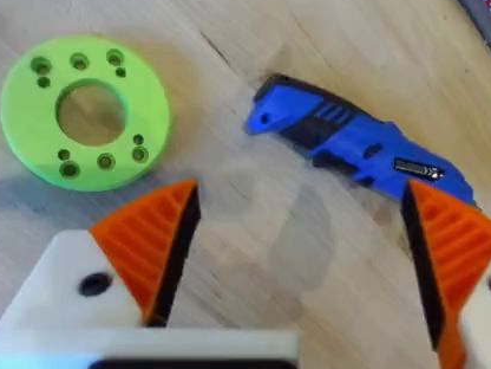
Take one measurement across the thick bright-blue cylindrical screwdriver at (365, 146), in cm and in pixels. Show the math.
Physical span ≈ 4.5 cm
Opposite edges: (350, 178), (378, 120)
Span in the image = √((378 − 350)² + (178 − 120)²) = 64 px
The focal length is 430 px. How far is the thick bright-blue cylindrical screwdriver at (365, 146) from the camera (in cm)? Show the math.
Distance from the camera = focal length × physical span / span in the image = 430 × 4.5 / 64 = 30.2 cm
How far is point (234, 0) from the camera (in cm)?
30.8
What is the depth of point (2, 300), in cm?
24.0
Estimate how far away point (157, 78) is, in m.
0.262
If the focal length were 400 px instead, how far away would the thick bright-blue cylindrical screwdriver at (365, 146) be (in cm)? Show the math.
Distance from the camera = focal length × physical span / span in the image = 400 × 4.5 / 64 = 28.1 cm
